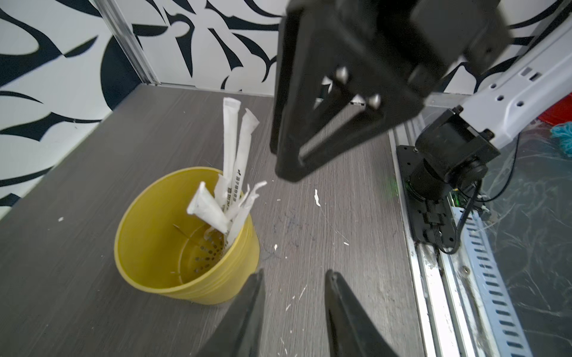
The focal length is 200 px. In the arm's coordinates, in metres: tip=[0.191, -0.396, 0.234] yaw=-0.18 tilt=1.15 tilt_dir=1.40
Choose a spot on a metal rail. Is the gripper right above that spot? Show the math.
Metal rail: at (440, 278)
Going straight down, the gripper lands at: (295, 322)
Error right in the image: about 0.217 m
Error up in the image: about 0.051 m
Image right, in the arm's axes = (cos(yaw), sin(yaw)) = (cos(-0.18), sin(-0.18)) = (0.984, -0.179)
Image up, in the arm's axes = (-sin(yaw), cos(yaw)) = (0.179, 0.984)
Move = error right * image right + error up * image up = 0.217 * (0.984, -0.179) + 0.051 * (0.179, 0.984) = (0.223, 0.011) m
Goal = tip + move = (0.191, -0.396) + (0.223, 0.011) = (0.414, -0.385) m
Length of the move = sqrt(0.223^2 + 0.011^2) = 0.223 m
Lined up (within 0.02 m)? 0.223 >= 0.02, so no
